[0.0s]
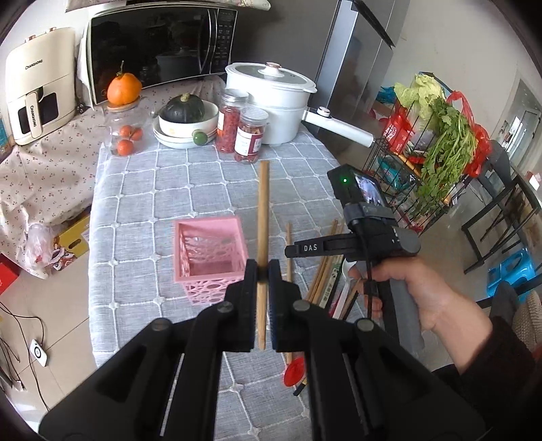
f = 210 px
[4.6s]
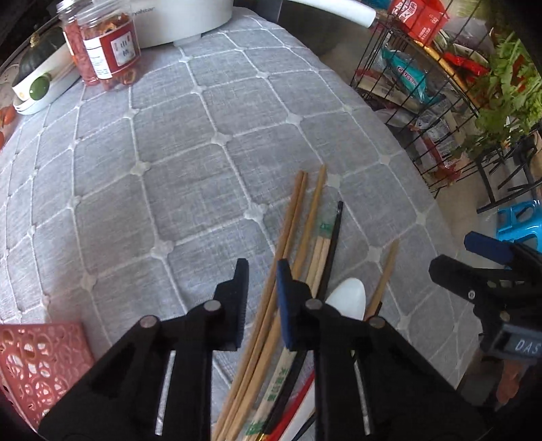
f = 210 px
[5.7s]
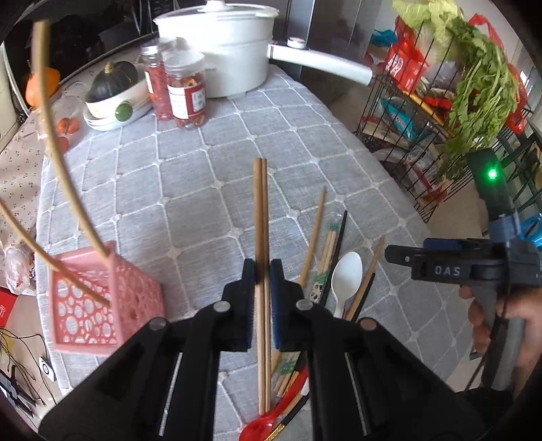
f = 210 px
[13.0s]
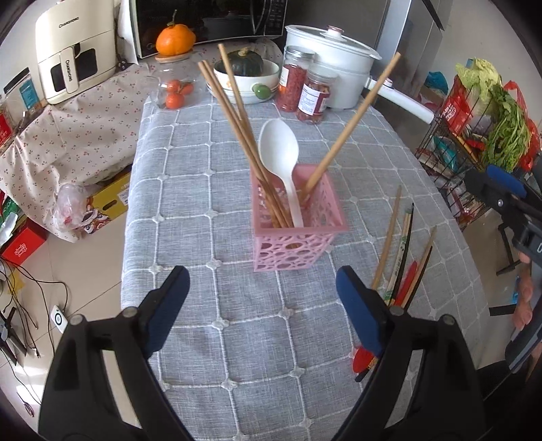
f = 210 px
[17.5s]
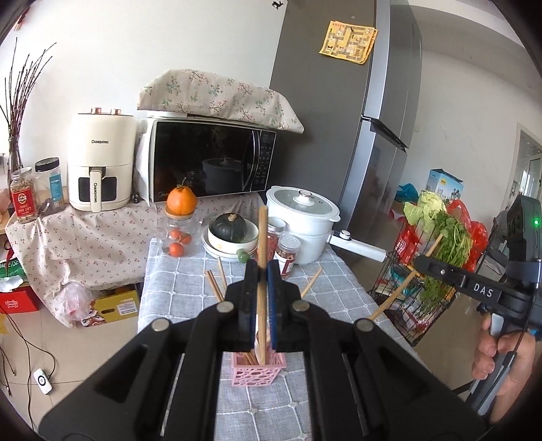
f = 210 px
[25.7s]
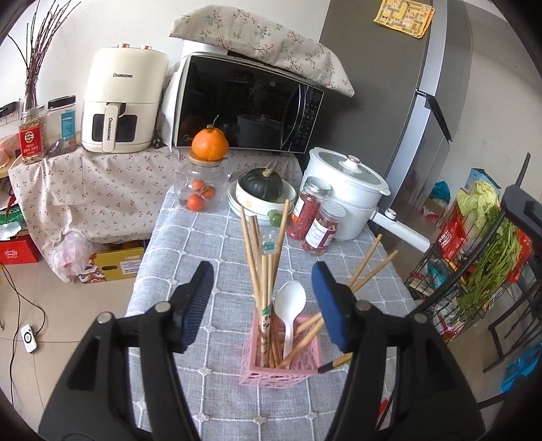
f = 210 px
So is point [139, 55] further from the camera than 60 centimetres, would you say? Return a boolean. False
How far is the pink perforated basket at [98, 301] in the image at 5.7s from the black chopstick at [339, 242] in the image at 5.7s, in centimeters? 26.6 centimetres.
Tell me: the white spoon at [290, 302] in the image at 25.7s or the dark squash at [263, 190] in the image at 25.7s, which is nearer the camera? The white spoon.
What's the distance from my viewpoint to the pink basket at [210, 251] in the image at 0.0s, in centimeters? 28.0 centimetres.
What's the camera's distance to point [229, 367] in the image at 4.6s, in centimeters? 11.3 centimetres.
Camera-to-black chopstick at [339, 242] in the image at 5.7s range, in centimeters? 23.6 centimetres.
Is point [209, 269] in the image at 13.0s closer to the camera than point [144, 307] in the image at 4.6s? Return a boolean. False
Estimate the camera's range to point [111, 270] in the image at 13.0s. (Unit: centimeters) 49.6 centimetres.
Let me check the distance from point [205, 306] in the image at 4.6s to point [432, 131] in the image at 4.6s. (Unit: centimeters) 38.9 centimetres.
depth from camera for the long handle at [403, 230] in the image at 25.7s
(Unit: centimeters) 47.4 centimetres.
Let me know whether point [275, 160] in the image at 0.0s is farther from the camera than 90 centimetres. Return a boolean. False
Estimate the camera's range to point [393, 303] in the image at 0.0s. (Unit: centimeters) 16.2 centimetres.
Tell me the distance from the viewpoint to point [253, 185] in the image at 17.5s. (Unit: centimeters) 80.2 centimetres.
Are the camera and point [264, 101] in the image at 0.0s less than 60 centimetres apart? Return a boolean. True
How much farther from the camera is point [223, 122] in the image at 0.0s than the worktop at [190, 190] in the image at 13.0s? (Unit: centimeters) 13.6 centimetres.
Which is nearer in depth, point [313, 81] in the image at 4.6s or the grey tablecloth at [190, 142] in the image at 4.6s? The grey tablecloth at [190, 142] in the image at 4.6s.
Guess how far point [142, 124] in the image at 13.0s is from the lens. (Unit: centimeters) 38.5 centimetres.
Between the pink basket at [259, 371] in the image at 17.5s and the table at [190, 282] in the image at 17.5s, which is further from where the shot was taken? The table.
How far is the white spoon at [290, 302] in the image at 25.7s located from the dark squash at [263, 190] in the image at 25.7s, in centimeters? 31.0 centimetres.
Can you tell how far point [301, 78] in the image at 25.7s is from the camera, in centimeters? 53.2 centimetres.
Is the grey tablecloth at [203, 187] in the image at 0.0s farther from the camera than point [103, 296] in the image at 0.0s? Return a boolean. True
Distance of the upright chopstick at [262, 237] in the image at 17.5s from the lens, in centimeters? 12.8 centimetres.
